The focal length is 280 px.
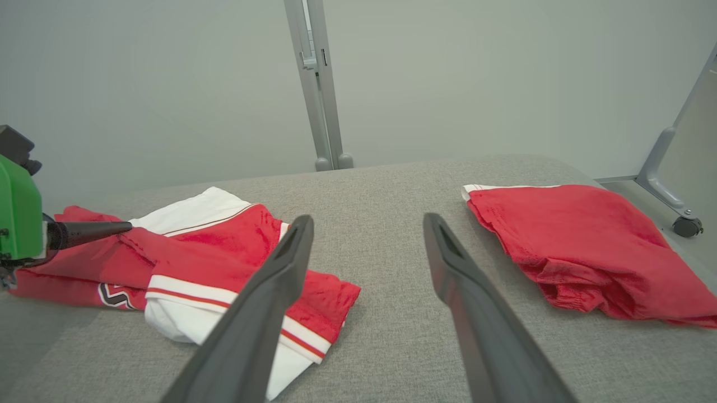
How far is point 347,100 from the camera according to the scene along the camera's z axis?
25.73 inches

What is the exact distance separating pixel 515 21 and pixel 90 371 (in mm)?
824

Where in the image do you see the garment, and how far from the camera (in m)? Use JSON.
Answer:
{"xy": [224, 251], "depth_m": 0.280}

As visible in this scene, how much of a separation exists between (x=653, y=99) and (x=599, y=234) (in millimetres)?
747

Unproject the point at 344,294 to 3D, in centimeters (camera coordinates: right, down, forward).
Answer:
(-1.0, 7.3, 21.0)

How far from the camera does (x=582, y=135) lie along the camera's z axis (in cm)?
70.4

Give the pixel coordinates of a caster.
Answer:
(685, 225)

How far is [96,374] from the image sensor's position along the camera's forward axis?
199 millimetres

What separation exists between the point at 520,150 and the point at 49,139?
1216 millimetres

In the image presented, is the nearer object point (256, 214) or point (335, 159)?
point (256, 214)

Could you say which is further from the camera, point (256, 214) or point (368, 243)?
point (256, 214)

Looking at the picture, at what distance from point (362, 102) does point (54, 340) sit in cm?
62.4

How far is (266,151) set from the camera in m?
0.713

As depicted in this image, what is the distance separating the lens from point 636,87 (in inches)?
24.87

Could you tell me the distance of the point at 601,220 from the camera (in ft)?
0.768

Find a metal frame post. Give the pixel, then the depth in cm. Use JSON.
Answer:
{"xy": [320, 84], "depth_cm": 63.1}

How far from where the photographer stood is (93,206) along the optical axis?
41.2cm

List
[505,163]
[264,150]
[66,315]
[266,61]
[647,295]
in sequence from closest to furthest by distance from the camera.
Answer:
[647,295], [66,315], [505,163], [266,61], [264,150]

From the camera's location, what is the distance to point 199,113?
650 millimetres

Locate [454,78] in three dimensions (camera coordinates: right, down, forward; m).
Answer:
(0.223, -0.277, 0.627)
